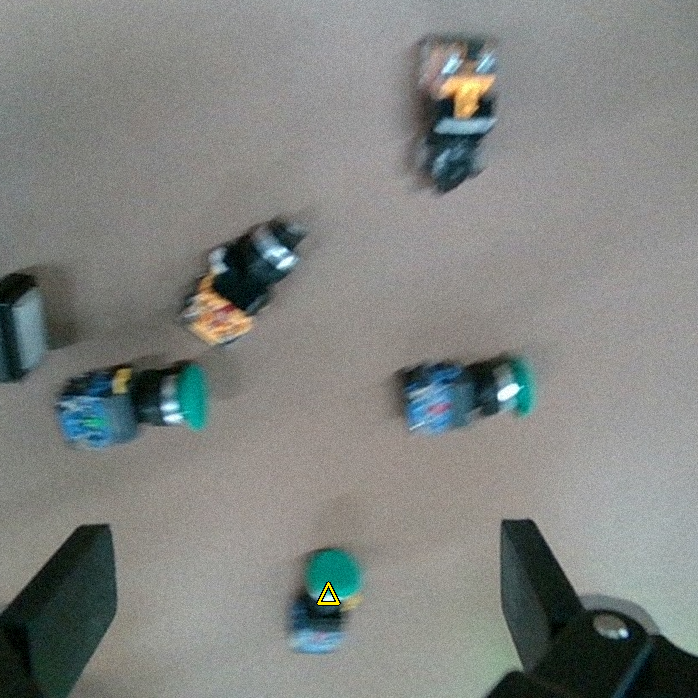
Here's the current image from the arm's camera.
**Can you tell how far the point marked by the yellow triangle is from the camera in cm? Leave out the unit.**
45.1

